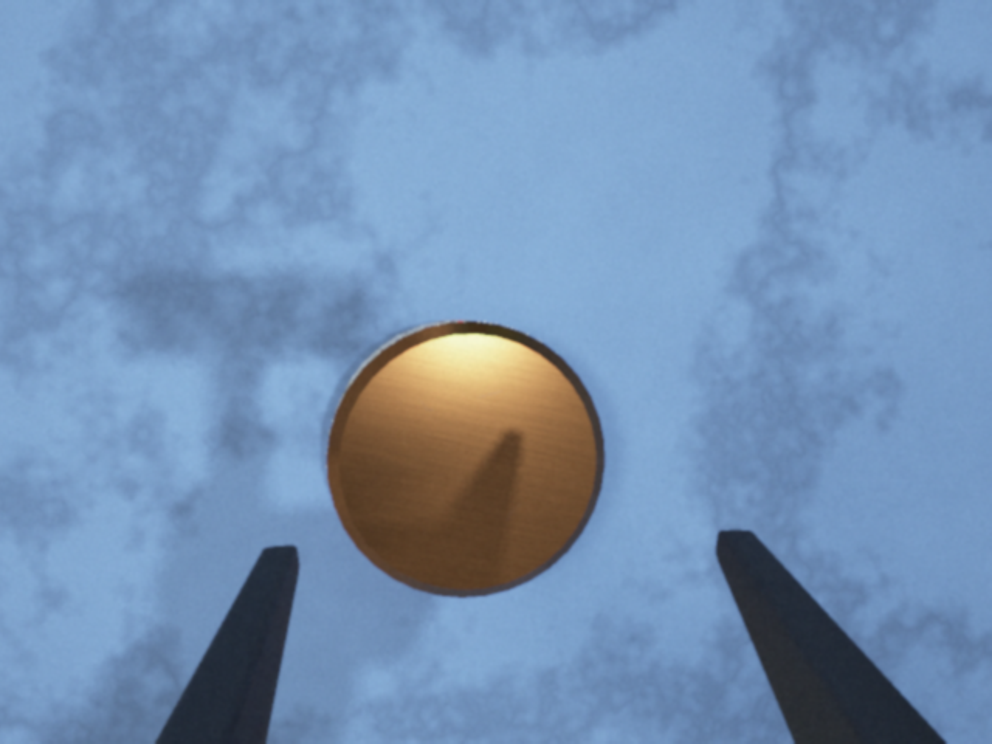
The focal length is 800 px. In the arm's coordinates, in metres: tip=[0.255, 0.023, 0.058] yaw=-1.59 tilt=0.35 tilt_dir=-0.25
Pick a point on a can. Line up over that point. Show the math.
Can: at (465, 458)
Spot straight below the gripper: (443, 430)
Error right in the image ≈ 0.006 m
Error up in the image ≈ -0.009 m
Image right, in the arm's axes = (cos(yaw), sin(yaw)) = (cos(-1.59), sin(-1.59)) = (-0.019, -1.000)
Image up, in the arm's axes = (-sin(yaw), cos(yaw)) = (1.000, -0.019)
Move = error right * image right + error up * image up = 0.006 * (-0.019, -1.000) + (-0.009) * (1.000, -0.019) = (-0.009, -0.006) m
New position = tip + move = (0.255, 0.023) + (-0.009, -0.006) = (0.246, 0.017) m
Length of the move = sqrt((-0.009)^2 + (-0.006)^2) = 0.011 m
Lined up already (within 0.02 m)? 0.011 < 0.02, so yes
